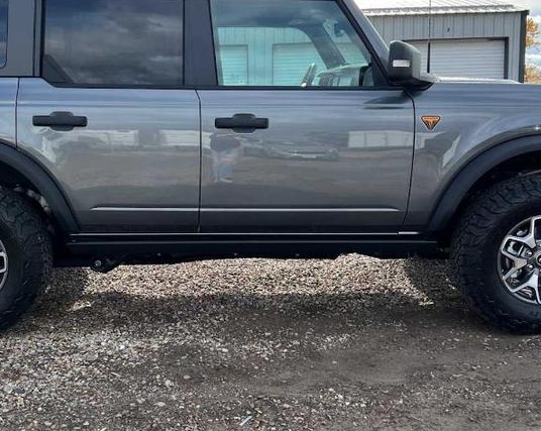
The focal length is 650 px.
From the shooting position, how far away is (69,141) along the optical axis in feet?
11.5

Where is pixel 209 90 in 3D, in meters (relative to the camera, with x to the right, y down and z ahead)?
(-0.34, -0.70, 3.63)

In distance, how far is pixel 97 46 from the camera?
3640mm

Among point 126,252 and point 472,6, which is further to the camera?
point 472,6

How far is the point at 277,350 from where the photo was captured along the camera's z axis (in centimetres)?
360

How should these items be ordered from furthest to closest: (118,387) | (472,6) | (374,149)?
(472,6) > (374,149) > (118,387)

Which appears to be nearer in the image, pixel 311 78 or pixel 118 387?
pixel 118 387

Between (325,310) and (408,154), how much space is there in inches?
48.0

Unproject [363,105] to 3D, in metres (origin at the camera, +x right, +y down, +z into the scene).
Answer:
(0.52, -0.61, 3.66)

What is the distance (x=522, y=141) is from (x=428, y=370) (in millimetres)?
1401

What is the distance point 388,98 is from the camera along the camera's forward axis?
3692 mm

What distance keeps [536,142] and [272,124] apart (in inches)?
58.9

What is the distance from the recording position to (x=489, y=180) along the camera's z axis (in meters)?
3.98

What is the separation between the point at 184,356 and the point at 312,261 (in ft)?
7.97

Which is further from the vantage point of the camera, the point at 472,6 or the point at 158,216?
the point at 472,6

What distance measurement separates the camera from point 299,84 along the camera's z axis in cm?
370

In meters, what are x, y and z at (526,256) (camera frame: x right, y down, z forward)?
(1.48, 0.24, 3.85)

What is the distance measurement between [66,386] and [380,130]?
83.7 inches

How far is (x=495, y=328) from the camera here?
3.92 metres

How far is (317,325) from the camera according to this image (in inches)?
158

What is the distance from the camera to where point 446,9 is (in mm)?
16620

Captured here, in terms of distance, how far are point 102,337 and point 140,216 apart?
2.43 ft

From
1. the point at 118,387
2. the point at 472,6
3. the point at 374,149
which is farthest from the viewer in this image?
the point at 472,6
